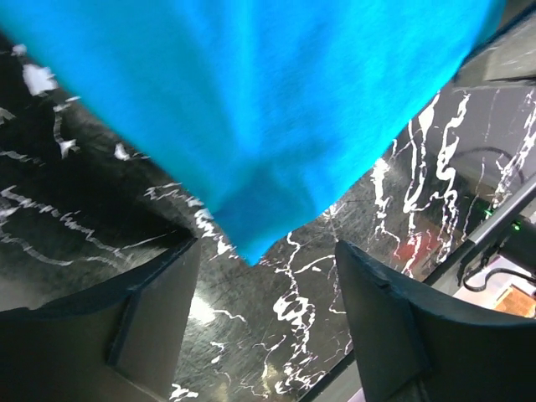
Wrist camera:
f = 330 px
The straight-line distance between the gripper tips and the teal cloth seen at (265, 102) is 6.6 centimetres.
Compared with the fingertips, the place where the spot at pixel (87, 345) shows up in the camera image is lower.
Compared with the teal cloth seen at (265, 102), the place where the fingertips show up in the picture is lower.
